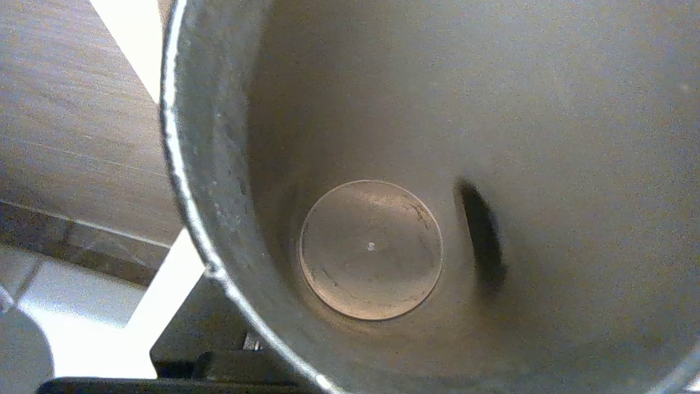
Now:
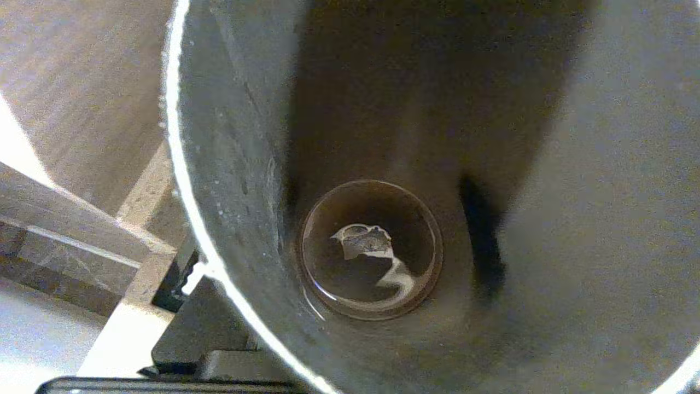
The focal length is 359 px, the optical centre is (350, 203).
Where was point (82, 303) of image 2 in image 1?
[123, 276]
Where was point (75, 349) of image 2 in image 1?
[126, 307]
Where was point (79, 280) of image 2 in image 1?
[119, 258]
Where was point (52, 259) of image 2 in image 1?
[97, 244]
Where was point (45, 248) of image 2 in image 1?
[90, 236]
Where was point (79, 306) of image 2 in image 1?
[121, 278]
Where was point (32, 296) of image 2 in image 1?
[83, 270]
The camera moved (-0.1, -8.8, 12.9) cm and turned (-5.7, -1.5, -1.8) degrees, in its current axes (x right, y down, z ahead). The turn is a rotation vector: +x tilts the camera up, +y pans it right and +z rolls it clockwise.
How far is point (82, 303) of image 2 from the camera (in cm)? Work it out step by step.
Same point in image 1: (123, 276)
Lens distortion: small
Corrected for the turn = (123, 276) rotated by (5.7, 1.5, 1.8) degrees = (137, 232)
Shift in y = 232 − 303 = -71 px
Pixels from centre = 232 − 203 = 29 px
Depth = (focal length × move down − pixels from centre × move ahead) / shift = (359 × (-8.8) − 29 × 12.9) / (-71) = (-3159.2 − 374.1) / (-71) = -3533.3 / (-71) = 49.8 cm
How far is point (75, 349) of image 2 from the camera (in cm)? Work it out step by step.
Same point in image 1: (126, 307)
Lens distortion: small
Corrected for the turn = (126, 307) rotated by (5.7, 1.5, 1.8) degrees = (141, 261)
Shift in y = 261 − 349 = -88 px
Pixels from centre = 261 − 203 = 58 px
Depth = (focal length × move down − pixels from centre × move ahead) / shift = (359 × (-8.8) − 58 × 12.9) / (-88) = (-3159.2 − 748.2) / (-88) = -3907.4 / (-88) = 44.4 cm
